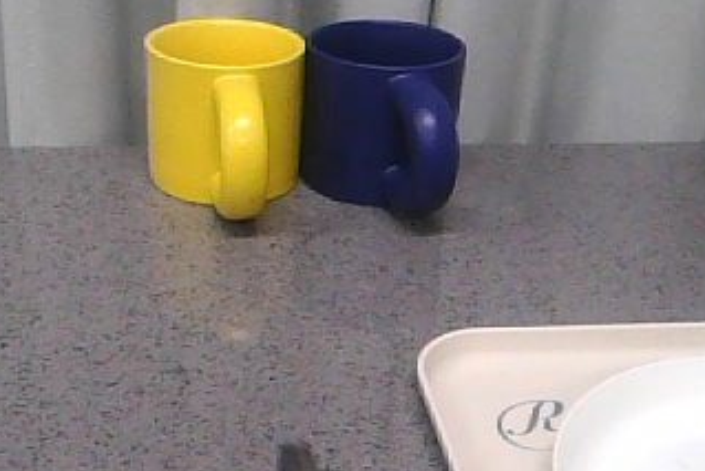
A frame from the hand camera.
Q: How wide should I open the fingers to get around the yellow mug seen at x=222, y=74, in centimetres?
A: 8.3
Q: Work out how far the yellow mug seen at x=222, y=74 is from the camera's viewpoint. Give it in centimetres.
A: 55.8
